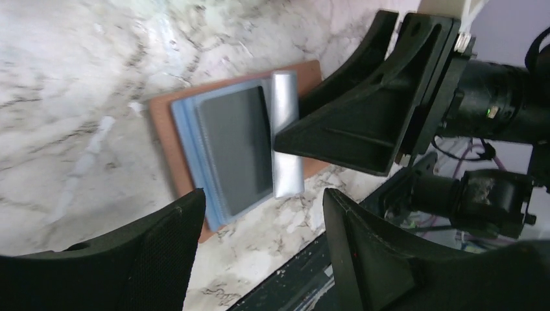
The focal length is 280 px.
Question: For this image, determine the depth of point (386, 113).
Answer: 181 millimetres

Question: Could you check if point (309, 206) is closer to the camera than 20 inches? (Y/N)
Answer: Y

